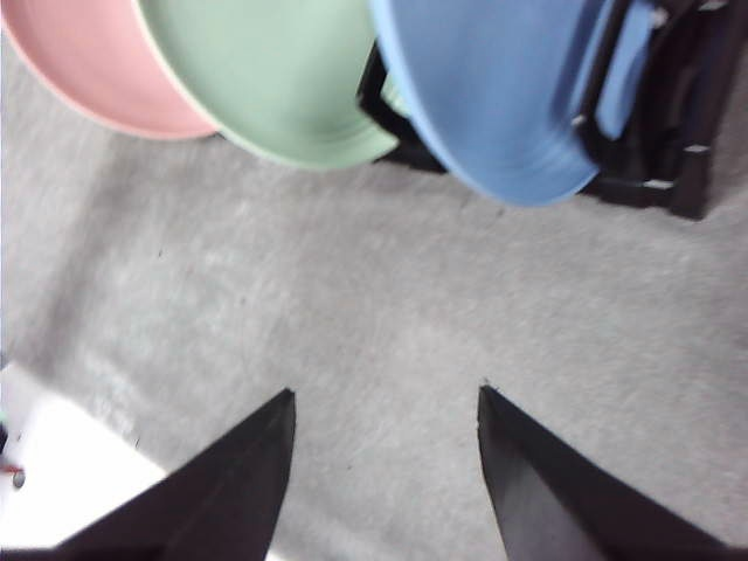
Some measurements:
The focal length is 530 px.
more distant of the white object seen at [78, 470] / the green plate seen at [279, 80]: The white object
